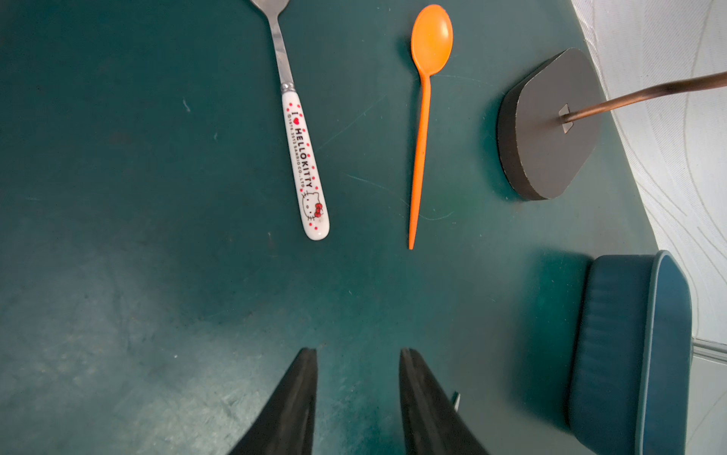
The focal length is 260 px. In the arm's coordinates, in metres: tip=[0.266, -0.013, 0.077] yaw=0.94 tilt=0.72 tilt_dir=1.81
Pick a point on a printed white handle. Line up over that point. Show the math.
Printed white handle: at (309, 190)
Spot straight below the gripper: (305, 317)
Error right in the image ≈ -0.003 m
Error up in the image ≈ 0.070 m
Image right, in the arm's axes = (cos(yaw), sin(yaw)) = (cos(0.94), sin(0.94)) = (0.590, 0.808)
Image up, in the arm's axes = (-sin(yaw), cos(yaw)) = (-0.808, 0.590)
Move = error right * image right + error up * image up = -0.003 * (0.590, 0.808) + 0.070 * (-0.808, 0.590) = (-0.058, 0.039) m
Goal = tip + move = (0.266, -0.013) + (-0.058, 0.039) = (0.208, 0.026) m
Length of the move = sqrt((-0.058)^2 + 0.039^2) = 0.070 m
Lined up to begin with (within 0.02 m)? 0.070 >= 0.02, so no
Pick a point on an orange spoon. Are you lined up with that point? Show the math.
Orange spoon: at (432, 24)
Spot straight below the gripper: (305, 317)
Error right in the image ≈ 0.091 m
Error up in the image ≈ 0.195 m
Image right, in the arm's axes = (cos(yaw), sin(yaw)) = (cos(0.94), sin(0.94)) = (0.590, 0.808)
Image up, in the arm's axes = (-sin(yaw), cos(yaw)) = (-0.808, 0.590)
Move = error right * image right + error up * image up = 0.091 * (0.590, 0.808) + 0.195 * (-0.808, 0.590) = (-0.104, 0.189) m
Goal = tip + move = (0.266, -0.013) + (-0.104, 0.189) = (0.162, 0.176) m
Length of the move = sqrt((-0.104)^2 + 0.189^2) = 0.216 m
Lined up (within 0.02 m)? 0.216 >= 0.02, so no
